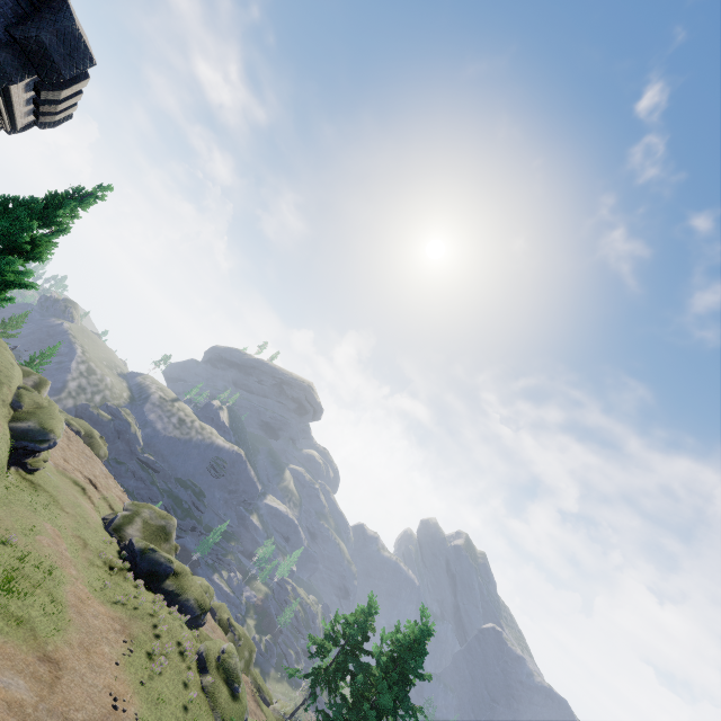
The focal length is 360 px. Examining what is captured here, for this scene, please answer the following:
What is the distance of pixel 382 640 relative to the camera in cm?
2423

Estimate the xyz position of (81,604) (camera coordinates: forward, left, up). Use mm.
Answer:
(24297, 18792, -16438)

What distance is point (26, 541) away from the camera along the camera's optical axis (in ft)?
83.9

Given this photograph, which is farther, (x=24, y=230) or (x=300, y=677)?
(x=300, y=677)

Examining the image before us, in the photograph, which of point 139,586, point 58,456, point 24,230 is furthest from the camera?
point 58,456

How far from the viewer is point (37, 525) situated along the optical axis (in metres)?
28.9

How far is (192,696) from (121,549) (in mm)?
20770

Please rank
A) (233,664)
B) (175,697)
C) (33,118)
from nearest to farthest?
(33,118) → (175,697) → (233,664)

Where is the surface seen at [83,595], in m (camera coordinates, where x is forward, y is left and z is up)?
(25.48, 19.55, -16.60)

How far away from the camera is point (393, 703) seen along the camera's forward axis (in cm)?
2223

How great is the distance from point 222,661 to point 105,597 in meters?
10.1

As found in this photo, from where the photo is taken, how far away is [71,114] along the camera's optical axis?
19516mm

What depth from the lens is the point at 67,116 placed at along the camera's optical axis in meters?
19.4

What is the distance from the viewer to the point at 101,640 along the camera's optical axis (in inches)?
882

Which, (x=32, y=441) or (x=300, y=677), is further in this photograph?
(x=32, y=441)

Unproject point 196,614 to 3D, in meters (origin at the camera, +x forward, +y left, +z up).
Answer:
(32.25, 14.66, -22.73)

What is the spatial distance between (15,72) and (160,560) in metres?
38.5

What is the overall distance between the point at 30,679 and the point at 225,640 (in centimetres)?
4315

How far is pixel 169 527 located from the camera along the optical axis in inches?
1746

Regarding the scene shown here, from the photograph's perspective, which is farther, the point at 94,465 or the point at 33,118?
the point at 94,465

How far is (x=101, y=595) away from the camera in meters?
27.3

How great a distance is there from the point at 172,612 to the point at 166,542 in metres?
14.7

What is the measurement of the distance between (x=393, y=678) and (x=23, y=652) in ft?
66.1
